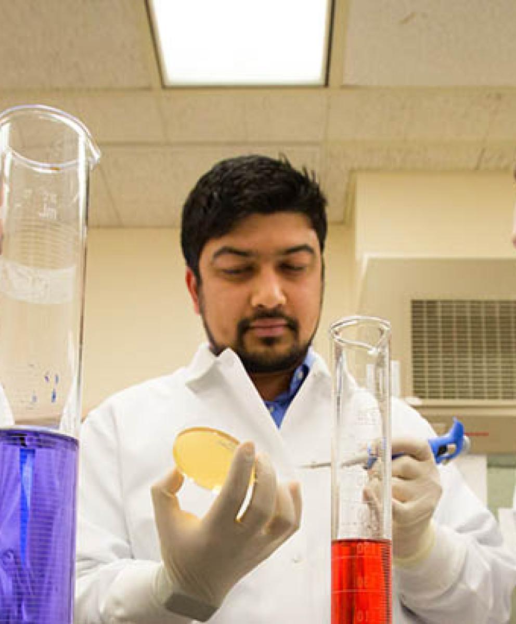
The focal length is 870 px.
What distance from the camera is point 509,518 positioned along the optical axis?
5.85 feet

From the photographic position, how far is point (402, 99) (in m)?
2.78

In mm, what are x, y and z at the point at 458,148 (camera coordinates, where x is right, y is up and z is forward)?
(705, 576, 3082)

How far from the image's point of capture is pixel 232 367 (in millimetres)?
1529

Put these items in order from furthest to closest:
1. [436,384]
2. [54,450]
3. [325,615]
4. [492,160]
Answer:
[492,160]
[436,384]
[325,615]
[54,450]

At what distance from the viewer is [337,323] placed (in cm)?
72

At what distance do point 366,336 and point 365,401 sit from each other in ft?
0.18

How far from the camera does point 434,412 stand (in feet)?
7.89

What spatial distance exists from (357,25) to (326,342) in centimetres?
117

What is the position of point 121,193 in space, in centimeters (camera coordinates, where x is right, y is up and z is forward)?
(-52, 45, 334)

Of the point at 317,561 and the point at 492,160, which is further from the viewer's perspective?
the point at 492,160

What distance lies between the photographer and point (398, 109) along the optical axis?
283cm

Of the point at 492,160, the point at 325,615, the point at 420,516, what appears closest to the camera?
the point at 420,516

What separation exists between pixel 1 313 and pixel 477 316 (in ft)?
6.46

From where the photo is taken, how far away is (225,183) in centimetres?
159

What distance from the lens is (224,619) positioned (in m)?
1.29

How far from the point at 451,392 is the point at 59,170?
1.88 metres

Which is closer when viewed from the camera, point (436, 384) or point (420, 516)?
point (420, 516)

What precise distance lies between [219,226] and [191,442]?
2.65ft

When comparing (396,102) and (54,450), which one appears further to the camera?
(396,102)

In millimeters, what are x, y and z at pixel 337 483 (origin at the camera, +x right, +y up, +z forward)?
(64, -136, 696)

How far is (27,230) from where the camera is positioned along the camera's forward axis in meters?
0.65

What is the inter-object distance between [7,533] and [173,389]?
1120mm
